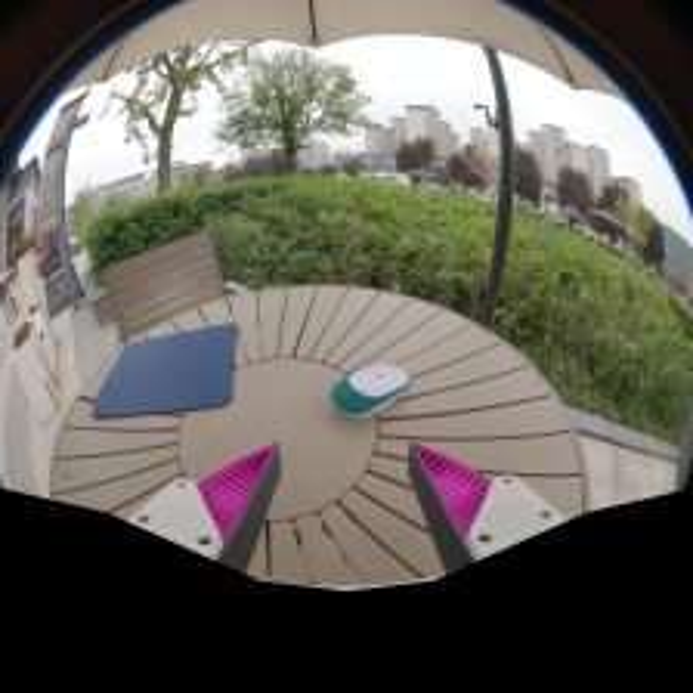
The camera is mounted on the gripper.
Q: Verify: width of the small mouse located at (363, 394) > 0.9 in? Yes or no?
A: yes
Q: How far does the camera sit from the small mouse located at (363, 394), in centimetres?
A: Its depth is about 29.8 cm.
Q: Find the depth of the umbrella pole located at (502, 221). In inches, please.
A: About 24.8 in.
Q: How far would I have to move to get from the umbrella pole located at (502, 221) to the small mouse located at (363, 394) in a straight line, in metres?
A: They're about 0.688 m apart.
